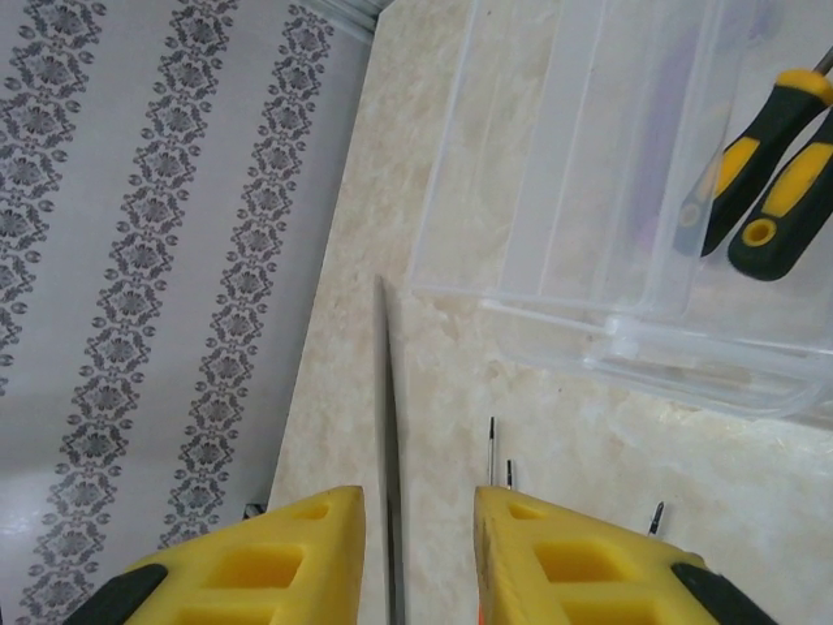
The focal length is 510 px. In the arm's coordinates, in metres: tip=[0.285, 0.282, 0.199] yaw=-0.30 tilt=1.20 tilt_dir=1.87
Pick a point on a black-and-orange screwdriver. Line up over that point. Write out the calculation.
Black-and-orange screwdriver: pixel (802, 94)
Where the gripper would land: (832, 527)
Error right in the picture ≈ 0.057 m (measured parallel to the ground, though from here the point appears left of the landing spot)
Error up in the picture ≈ 0.113 m
Picture right, in the arm's axes = (cos(yaw), sin(yaw)) = (cos(-0.30), sin(-0.30)) = (0.955, -0.296)
Picture up, in the arm's axes = (-sin(yaw), cos(yaw)) = (0.296, 0.955)
Move = error right × picture right + error up × picture up = 0.057 × (0.955, -0.296) + 0.113 × (0.296, 0.955) = (0.088, 0.091) m
New position = tip + move = (0.285, 0.282) + (0.088, 0.091) = (0.373, 0.373) m
Length of the move = √(0.088² + 0.091²) = 0.127 m
Already lined up (within 0.02 m)? 0.127 ≥ 0.02, so no
